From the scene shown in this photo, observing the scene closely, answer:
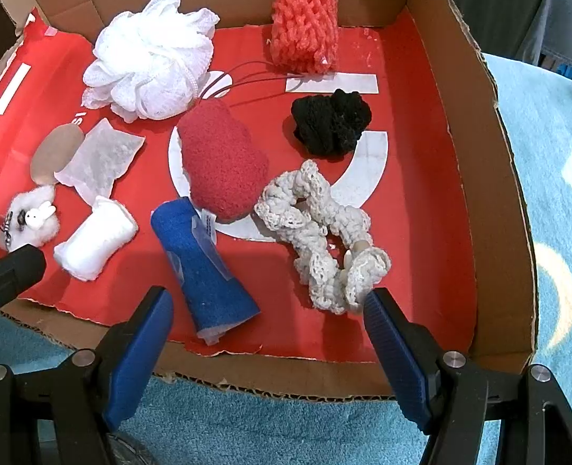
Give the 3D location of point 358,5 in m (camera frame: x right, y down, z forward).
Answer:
(0.061, -0.179, 0.209)

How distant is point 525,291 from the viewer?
0.270 feet

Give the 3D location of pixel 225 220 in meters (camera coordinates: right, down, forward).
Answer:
(-0.032, -0.006, 0.170)

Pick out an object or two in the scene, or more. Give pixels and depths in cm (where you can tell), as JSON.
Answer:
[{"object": "fluffy bunny clip", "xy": [29, 222], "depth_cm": 16.3}, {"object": "open cardboard box", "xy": [508, 167], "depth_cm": 9.6}, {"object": "blue roll", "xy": [206, 267], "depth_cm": 14.8}, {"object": "white roll", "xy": [95, 238], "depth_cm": 15.3}, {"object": "white mesh pouf", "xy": [151, 58]}, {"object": "cream lace scrunchie", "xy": [323, 236]}]

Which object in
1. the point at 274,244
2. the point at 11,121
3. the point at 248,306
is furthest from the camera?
the point at 11,121

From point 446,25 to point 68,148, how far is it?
26.2cm

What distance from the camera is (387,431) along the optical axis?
0.131 meters

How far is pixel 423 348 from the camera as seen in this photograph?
0.257 ft

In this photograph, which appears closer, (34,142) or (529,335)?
(529,335)

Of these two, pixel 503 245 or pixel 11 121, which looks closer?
pixel 503 245

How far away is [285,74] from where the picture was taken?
8.54 inches

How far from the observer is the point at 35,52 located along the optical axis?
211mm

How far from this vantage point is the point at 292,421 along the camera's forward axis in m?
0.137

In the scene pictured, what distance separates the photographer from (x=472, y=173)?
12.8cm

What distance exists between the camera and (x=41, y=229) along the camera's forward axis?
0.549ft

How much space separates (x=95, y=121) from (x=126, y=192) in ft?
0.280

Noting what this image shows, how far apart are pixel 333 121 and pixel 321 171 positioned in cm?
3.1

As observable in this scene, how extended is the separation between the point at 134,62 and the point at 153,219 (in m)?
0.098
